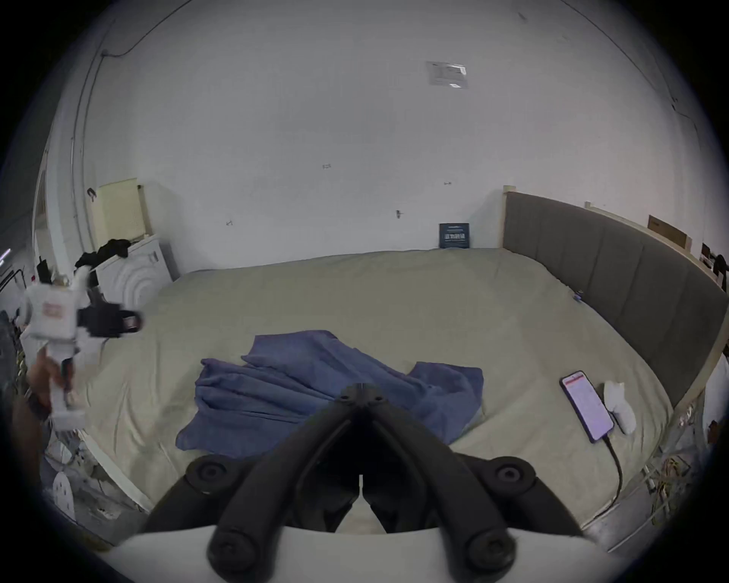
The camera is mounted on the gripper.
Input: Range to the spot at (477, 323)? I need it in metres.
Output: 0.500 m
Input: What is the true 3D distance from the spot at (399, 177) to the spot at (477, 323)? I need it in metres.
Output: 0.817 m
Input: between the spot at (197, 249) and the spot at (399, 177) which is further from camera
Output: The spot at (197, 249)
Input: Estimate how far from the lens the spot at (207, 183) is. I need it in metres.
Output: 0.967 m
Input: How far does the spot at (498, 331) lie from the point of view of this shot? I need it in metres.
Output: 0.459 m
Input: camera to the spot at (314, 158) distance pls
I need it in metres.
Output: 0.937 m
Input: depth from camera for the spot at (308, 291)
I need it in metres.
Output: 0.756 m
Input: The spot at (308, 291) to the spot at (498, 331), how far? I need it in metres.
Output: 0.615 m
